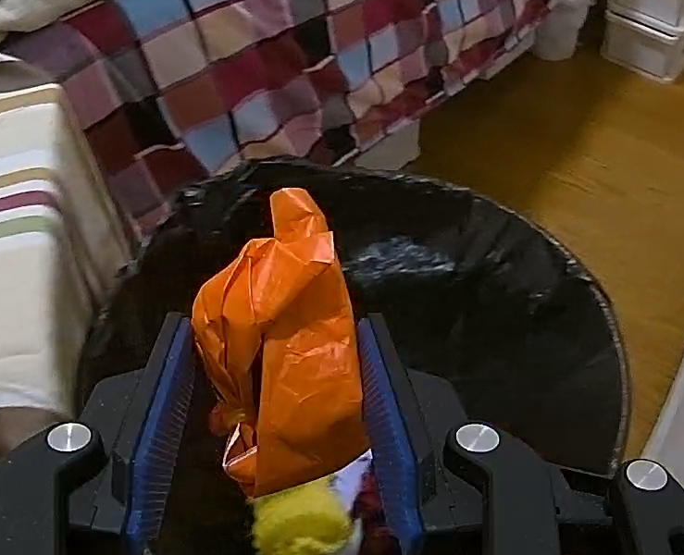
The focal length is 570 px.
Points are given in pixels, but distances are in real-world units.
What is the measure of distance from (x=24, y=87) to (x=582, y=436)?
1.270 feet

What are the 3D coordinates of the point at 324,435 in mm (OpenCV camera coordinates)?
(-3, 32, 112)

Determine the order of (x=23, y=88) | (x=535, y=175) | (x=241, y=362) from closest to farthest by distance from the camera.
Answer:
(x=241, y=362) < (x=23, y=88) < (x=535, y=175)

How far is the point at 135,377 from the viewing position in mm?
97

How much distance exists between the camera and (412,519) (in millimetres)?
73

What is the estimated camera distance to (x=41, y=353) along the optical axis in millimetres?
186

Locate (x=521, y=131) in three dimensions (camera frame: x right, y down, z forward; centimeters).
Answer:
(45.0, -34.6, 133.3)

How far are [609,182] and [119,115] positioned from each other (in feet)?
3.567

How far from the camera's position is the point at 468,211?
13.25 inches

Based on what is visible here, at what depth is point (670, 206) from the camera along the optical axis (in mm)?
1140

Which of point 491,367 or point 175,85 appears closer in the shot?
point 491,367

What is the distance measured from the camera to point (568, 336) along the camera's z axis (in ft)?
0.952

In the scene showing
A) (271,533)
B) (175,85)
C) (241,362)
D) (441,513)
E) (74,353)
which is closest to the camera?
(441,513)

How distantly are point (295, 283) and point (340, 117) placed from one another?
0.699 meters

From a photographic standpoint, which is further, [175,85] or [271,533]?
[175,85]

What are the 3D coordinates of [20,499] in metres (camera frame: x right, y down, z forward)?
(-0.040, 0.031, 0.062)

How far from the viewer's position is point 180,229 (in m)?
0.326

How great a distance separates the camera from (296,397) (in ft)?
0.370

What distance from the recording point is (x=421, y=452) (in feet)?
0.266

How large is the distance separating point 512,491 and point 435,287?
27.6 cm

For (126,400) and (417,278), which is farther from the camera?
(417,278)

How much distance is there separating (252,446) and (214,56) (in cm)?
53.9

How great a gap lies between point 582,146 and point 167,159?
106.9cm
